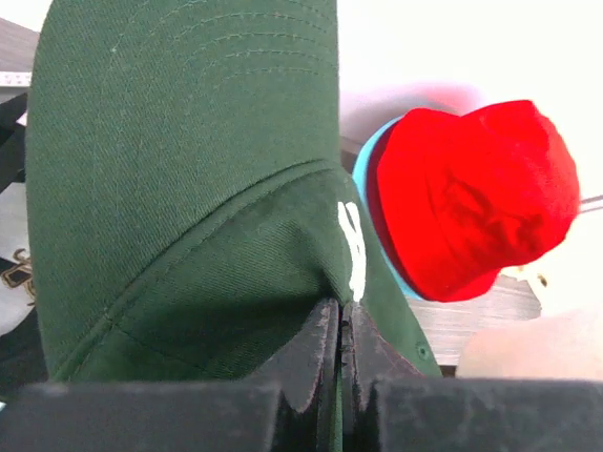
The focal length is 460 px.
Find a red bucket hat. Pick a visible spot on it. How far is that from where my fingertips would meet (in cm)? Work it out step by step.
Where the fingertips would meet: at (335, 310), depth: about 14.9 cm
Red bucket hat: at (476, 194), depth: about 42.0 cm
Forward = object depth - fingertip depth = 42.0 - 14.9 = 27.1 cm
Right of the fingertips: about 12.6 cm
Down from the fingertips: about -7.4 cm
Straight-line distance = sqrt(forward^2 + right^2 + down^2) = sqrt(27.1^2 + 12.6^2 + (-7.4)^2) = 30.8 cm
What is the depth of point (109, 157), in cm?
10.8
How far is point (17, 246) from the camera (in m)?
0.37
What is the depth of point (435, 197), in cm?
44.4
